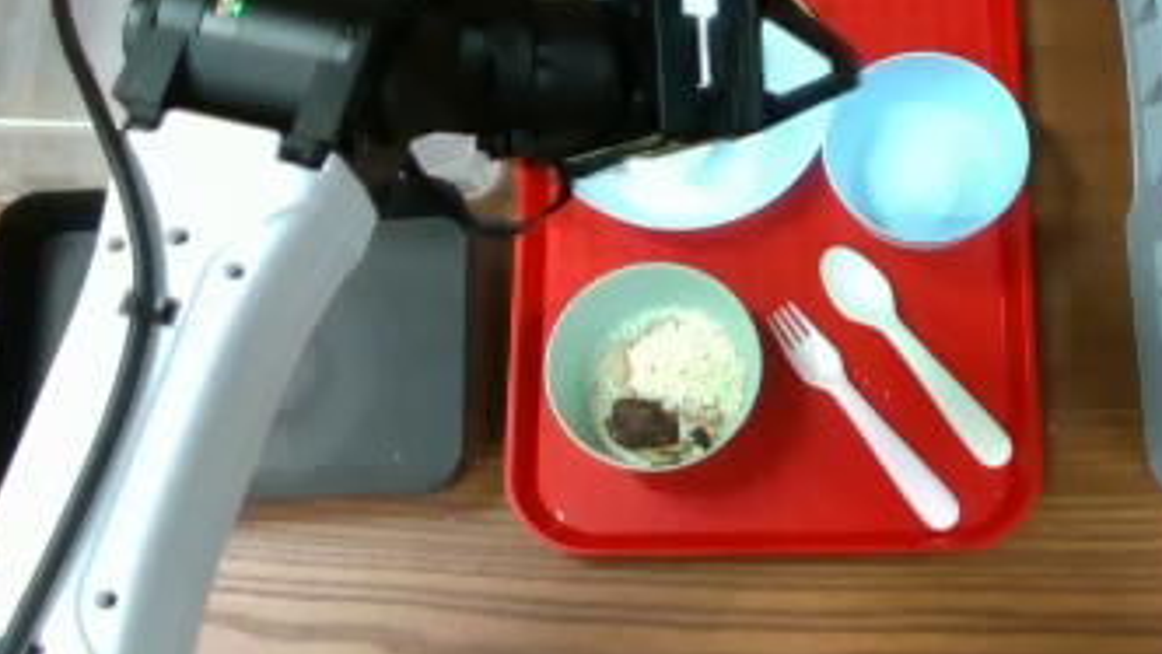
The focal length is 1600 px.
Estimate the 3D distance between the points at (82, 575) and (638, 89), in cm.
26.3
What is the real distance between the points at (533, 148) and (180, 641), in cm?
26.9
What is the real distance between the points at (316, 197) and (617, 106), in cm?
16.8
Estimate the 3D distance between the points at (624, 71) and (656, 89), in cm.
2.1
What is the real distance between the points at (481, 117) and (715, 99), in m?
0.08
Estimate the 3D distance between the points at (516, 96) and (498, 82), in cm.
1.0
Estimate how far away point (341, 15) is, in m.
0.46
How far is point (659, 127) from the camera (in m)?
0.58
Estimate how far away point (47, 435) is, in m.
0.42
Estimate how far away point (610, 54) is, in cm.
58.6
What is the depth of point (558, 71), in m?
0.57
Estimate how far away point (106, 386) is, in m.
0.42
